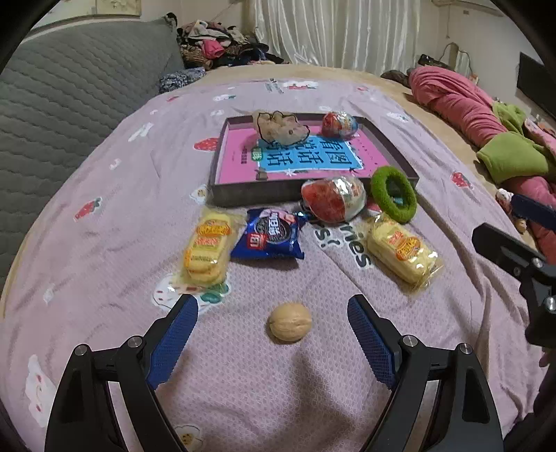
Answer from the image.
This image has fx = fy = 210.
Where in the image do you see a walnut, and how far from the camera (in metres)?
289,327, 0.158 metres

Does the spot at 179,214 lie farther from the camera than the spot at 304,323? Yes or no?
Yes

